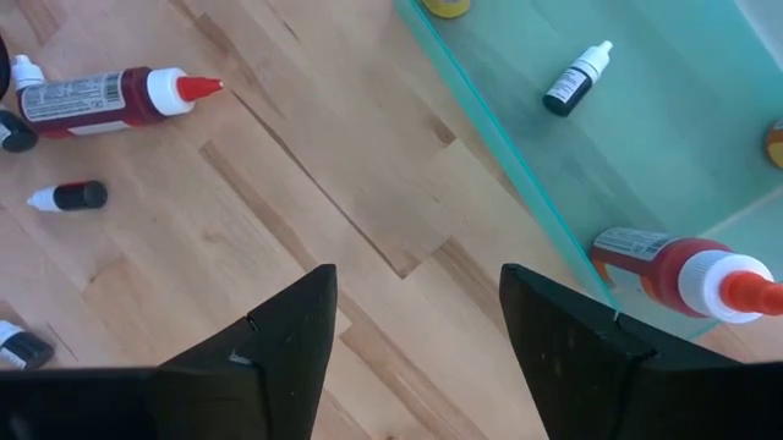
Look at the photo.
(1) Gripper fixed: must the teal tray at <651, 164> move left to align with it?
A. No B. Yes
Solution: B
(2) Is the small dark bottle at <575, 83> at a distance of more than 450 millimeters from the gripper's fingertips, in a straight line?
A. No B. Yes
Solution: A
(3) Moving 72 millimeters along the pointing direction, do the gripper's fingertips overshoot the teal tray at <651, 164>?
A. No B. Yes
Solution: A
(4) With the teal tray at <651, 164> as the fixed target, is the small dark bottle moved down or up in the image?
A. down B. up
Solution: A
